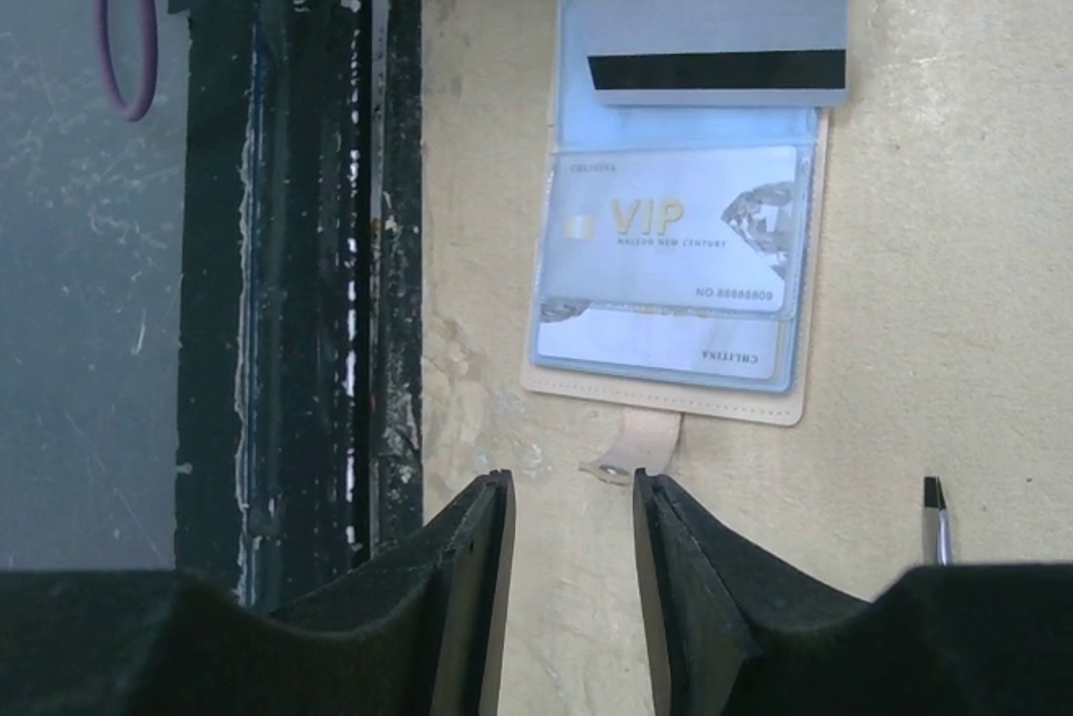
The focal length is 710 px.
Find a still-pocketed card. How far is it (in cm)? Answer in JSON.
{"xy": [674, 222], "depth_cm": 24.1}
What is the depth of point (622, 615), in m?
0.25
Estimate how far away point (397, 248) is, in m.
0.31
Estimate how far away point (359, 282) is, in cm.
31.3
